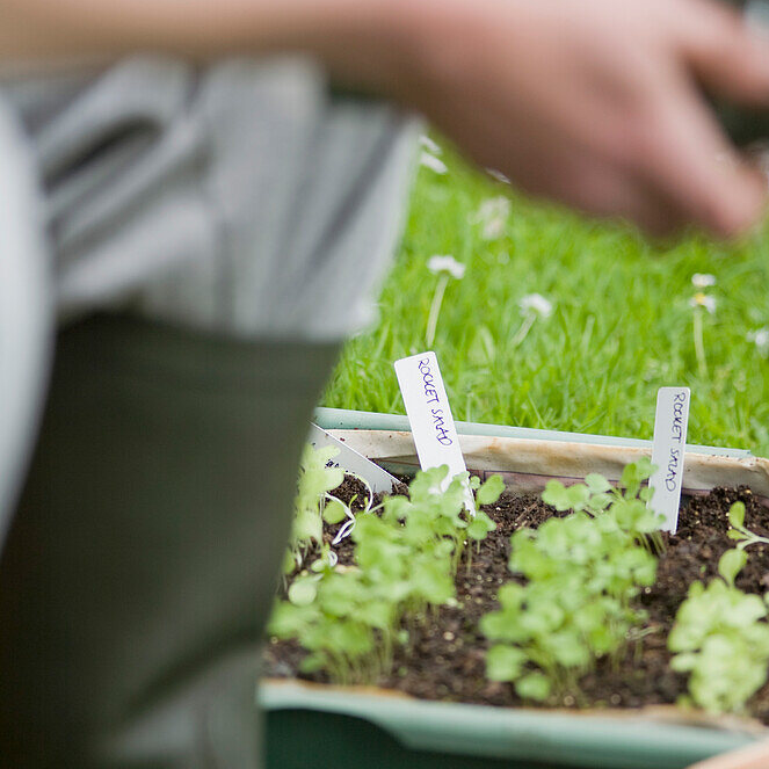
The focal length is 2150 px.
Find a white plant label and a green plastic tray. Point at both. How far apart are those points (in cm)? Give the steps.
White plant label: pixel (430, 415), depth ~ 145.8 cm
Green plastic tray: pixel (480, 759), depth ~ 121.9 cm
Offset across the image ~ 18.7 cm
Depth offset = 145.8 - 121.9 = 23.9 cm
Distance = sqrt(offset across the image**2 + depth offset**2) = sqrt(18.7**2 + 23.9**2) = 30.3 cm
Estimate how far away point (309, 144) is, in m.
0.98
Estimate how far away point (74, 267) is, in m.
0.98
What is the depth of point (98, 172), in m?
0.97
